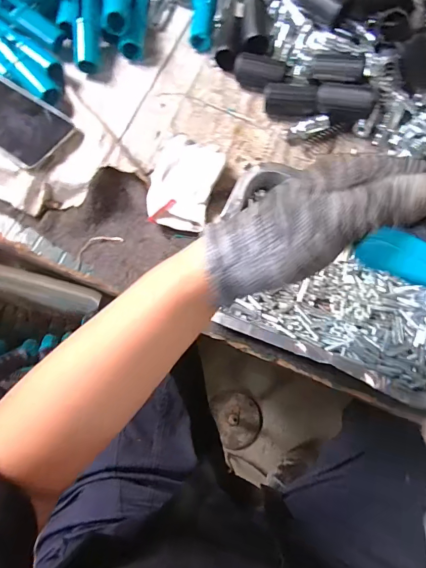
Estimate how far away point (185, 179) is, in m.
0.43
